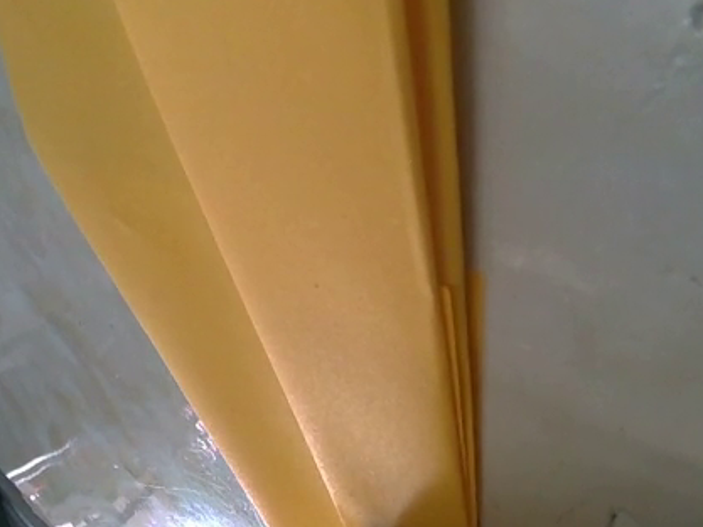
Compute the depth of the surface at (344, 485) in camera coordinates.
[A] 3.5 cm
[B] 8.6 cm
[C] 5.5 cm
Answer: B
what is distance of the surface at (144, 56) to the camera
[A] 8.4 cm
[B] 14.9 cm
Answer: A
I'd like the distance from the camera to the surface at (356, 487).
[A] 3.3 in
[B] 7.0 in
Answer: A
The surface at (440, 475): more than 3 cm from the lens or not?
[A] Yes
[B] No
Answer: A
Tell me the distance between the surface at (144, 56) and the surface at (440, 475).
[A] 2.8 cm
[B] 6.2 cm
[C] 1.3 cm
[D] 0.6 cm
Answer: B
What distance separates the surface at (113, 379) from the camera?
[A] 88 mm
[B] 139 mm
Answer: B
